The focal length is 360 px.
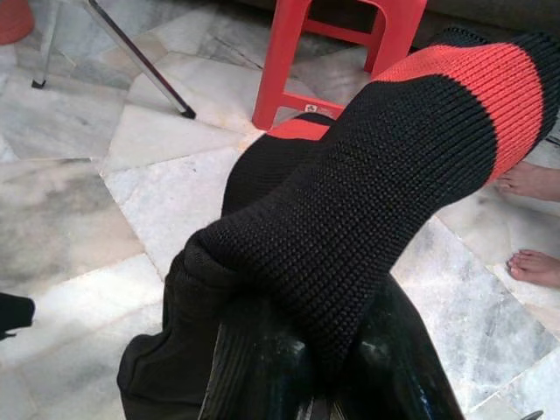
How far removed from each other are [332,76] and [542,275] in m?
0.764

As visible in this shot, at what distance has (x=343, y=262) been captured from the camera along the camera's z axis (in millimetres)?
58

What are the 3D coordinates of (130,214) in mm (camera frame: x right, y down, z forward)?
(-345, 10, 801)

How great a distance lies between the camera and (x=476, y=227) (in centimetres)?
91.3

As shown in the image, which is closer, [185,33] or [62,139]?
[62,139]

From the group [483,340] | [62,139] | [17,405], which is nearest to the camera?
[17,405]

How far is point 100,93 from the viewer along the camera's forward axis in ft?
3.143

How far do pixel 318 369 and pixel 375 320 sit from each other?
0.013 metres

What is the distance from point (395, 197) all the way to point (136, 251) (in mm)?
784

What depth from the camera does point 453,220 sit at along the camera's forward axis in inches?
35.81

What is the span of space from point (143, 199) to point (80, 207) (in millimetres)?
138

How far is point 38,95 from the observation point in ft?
3.055

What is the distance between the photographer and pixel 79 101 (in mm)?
937

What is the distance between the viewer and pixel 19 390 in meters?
0.624

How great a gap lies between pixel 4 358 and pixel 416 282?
0.832m

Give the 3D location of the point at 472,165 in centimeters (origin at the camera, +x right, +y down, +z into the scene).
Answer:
(3.5, -0.8, 6.6)

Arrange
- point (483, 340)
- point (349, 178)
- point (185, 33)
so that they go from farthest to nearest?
1. point (185, 33)
2. point (483, 340)
3. point (349, 178)

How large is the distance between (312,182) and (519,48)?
0.164 ft

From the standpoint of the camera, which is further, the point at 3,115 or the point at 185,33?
the point at 185,33

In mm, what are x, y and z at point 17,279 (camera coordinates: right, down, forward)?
(-533, 139, 710)

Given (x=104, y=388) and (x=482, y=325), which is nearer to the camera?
(x=104, y=388)

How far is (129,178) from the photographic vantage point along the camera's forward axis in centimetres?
84.4

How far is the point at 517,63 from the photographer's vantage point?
66 millimetres
